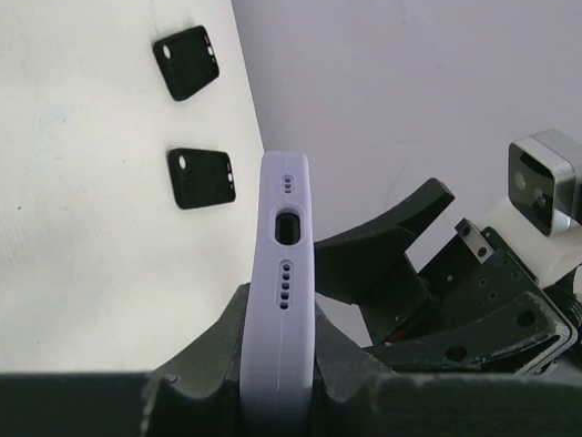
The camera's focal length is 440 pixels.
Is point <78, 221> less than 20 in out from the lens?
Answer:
Yes.
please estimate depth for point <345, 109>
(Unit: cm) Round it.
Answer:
Somewhere near 81 cm.
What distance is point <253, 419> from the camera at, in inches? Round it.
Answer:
Somewhere near 3 in.
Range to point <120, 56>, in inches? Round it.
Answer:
Estimated at 18 in.
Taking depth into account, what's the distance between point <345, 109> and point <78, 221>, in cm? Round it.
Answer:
Roughly 56 cm in a straight line.
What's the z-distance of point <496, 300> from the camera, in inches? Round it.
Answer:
9 in or so.
